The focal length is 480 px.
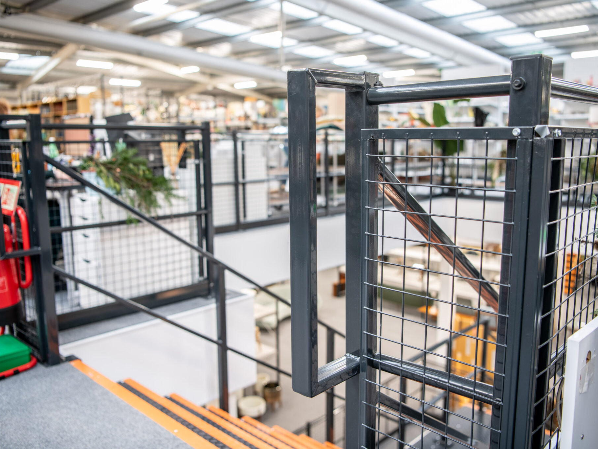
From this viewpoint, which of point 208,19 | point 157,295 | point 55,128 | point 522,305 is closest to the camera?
point 522,305

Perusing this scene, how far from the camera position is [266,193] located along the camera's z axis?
5.47m

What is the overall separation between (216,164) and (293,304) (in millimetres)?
4111

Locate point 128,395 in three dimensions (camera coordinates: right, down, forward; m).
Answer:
(-0.83, 0.83, 2.31)

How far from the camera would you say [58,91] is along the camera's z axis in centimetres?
1162

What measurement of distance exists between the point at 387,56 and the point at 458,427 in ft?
41.5

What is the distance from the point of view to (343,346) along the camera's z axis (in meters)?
10.0

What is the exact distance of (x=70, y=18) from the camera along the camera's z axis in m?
9.33

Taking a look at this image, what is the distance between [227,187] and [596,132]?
4219 millimetres

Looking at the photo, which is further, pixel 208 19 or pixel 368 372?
pixel 208 19

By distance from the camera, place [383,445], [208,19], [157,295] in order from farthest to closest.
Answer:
1. [208,19]
2. [383,445]
3. [157,295]

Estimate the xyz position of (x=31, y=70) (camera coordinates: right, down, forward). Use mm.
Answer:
(-7660, -4398, 13649)

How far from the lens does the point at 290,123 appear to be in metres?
0.95

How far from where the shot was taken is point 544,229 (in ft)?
2.71

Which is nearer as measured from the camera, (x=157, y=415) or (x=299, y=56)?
(x=157, y=415)

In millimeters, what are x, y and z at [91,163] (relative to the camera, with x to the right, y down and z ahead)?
(-1435, -424, 3305)

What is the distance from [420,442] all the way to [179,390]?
2659mm

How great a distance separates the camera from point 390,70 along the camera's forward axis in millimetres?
14811

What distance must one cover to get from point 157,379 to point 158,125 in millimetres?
1768

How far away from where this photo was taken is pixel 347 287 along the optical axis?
3.71 feet

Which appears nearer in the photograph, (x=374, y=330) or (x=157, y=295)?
(x=374, y=330)

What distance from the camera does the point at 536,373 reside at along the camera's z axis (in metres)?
0.90

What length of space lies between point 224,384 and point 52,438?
1.45 metres
